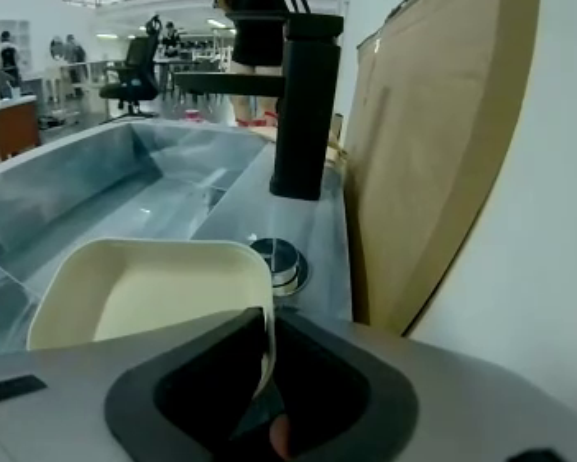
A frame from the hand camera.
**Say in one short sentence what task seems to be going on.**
The gripper seems to be holding a cream tray at a sink, perhaps to wash it or move it.

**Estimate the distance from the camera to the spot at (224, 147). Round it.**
18 inches

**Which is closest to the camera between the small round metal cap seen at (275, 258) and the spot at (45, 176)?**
the small round metal cap seen at (275, 258)

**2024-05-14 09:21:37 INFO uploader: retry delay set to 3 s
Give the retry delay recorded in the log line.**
3 s

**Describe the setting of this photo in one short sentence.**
A metal sink and counter beside a white wall, in a large, bright room with office chairs and people in the background.

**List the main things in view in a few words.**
Cream tray, metal sink, black faucet, round metal fitting, cardboard, office chair, people, gripper.

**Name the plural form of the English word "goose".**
Geese

